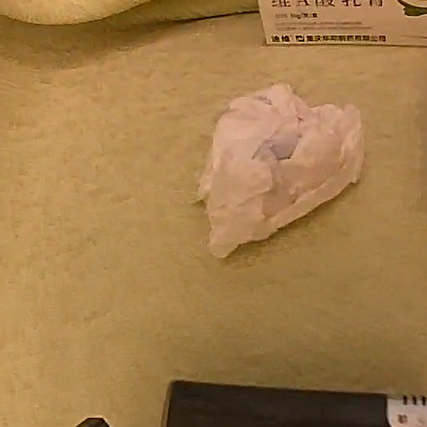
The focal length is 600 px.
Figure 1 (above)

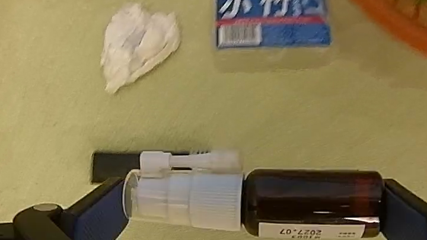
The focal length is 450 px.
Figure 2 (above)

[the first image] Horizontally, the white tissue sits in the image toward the right.
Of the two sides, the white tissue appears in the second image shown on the left.
